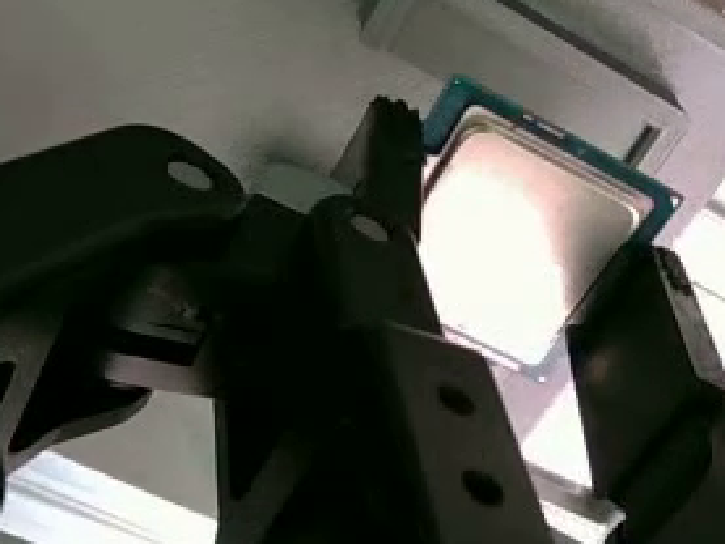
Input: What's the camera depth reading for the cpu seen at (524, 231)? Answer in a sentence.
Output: The depth is 152 mm.
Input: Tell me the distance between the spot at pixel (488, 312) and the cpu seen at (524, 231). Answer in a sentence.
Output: My estimate is 14 mm.
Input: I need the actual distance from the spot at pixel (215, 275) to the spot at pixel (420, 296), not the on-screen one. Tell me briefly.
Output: Straight line: 22 mm.
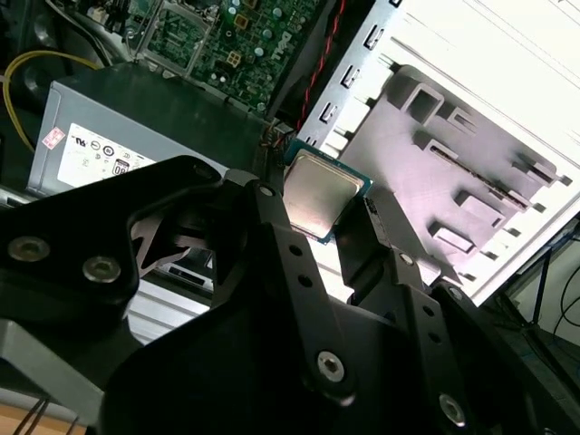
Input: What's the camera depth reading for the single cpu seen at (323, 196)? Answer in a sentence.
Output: The depth is 148 mm.
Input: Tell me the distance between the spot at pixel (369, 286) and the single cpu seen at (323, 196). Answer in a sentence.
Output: My estimate is 44 mm.
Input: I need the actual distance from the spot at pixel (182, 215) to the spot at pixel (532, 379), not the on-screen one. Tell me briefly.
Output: Straight line: 102 mm.
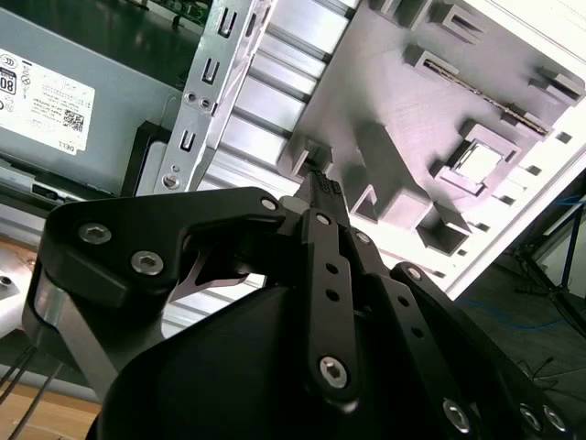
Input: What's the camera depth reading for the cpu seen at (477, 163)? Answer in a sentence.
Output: The depth is 353 mm.
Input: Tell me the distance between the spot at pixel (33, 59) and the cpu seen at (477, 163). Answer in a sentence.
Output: My estimate is 357 mm.
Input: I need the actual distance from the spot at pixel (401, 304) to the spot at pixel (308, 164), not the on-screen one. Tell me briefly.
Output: Straight line: 269 mm.
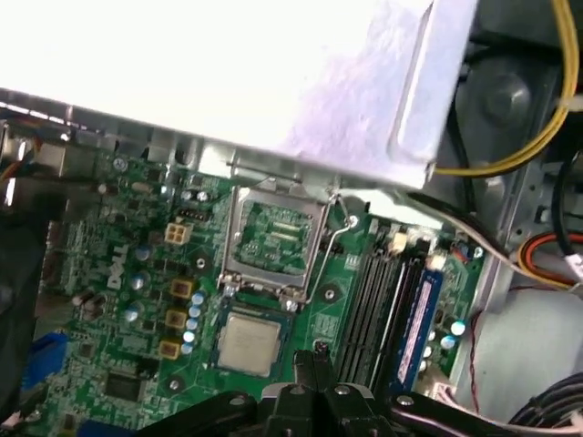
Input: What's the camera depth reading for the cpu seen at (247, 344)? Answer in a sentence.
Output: The depth is 205 mm.
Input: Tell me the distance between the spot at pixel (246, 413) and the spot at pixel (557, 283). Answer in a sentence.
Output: My estimate is 169 mm.
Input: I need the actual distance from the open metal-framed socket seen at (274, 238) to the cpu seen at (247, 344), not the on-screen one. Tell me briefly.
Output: Straight line: 62 mm.
